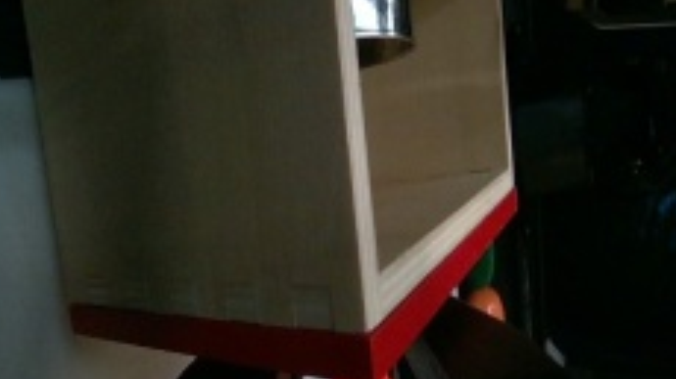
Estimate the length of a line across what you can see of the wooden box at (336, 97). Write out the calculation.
Physical span ≈ 12.3 cm
Endpoints: (42, 121), (502, 85)
Span in the image = √((502 - 42)² + (121 - 85)²) = 461 px
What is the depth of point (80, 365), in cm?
11.1
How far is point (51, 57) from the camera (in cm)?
9.5
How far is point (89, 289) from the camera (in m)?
0.100
